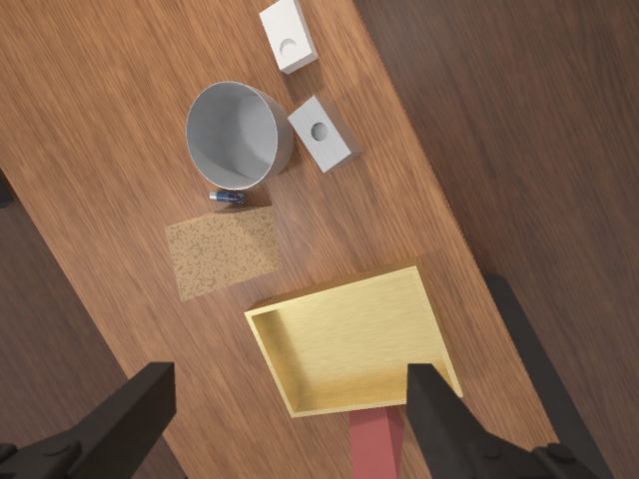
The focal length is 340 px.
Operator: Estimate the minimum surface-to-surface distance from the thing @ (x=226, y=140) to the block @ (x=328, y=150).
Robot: 1.5 cm
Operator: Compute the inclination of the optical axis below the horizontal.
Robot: 67°
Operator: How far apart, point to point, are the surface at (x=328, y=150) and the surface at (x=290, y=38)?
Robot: 13.7 cm
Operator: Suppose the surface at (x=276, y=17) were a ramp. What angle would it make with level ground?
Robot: 0°
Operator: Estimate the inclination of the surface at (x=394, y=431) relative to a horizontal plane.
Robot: 89°
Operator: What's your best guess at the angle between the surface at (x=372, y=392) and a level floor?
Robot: 90°
